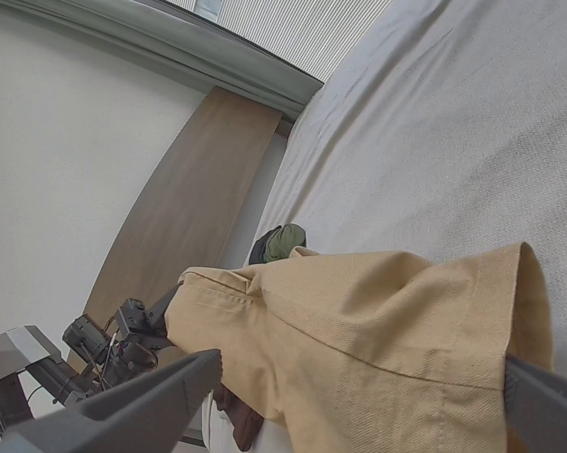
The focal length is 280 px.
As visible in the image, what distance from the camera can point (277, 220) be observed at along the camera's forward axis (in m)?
0.79

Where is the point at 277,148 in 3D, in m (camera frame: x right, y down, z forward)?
(-0.040, -0.394, 1.387)

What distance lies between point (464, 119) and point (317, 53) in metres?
1.19

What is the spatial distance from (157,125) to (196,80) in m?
0.32

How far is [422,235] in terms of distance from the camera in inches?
8.79

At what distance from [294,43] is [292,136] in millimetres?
453

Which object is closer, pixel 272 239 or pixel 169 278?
pixel 272 239

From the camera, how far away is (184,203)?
1.11m

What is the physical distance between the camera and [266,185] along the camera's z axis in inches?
50.30

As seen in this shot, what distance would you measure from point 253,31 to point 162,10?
47.9 centimetres

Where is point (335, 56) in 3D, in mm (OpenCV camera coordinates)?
(214, -797, 1151)

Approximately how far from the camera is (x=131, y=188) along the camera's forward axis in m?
1.12

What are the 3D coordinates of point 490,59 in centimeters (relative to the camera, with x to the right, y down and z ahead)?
(20.0, -17.1, 19.9)

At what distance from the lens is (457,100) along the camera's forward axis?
233 mm

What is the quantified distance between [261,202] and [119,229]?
0.59 meters

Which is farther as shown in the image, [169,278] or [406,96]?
[169,278]

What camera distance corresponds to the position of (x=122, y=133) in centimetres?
119.2

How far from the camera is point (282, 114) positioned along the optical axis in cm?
140.3

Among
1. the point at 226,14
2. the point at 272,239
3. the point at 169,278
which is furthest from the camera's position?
the point at 226,14

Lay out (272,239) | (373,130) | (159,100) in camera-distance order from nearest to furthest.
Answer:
(373,130) < (272,239) < (159,100)

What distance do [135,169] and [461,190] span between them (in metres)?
1.26

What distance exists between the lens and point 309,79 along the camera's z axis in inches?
47.47

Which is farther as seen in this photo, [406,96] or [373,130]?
[373,130]
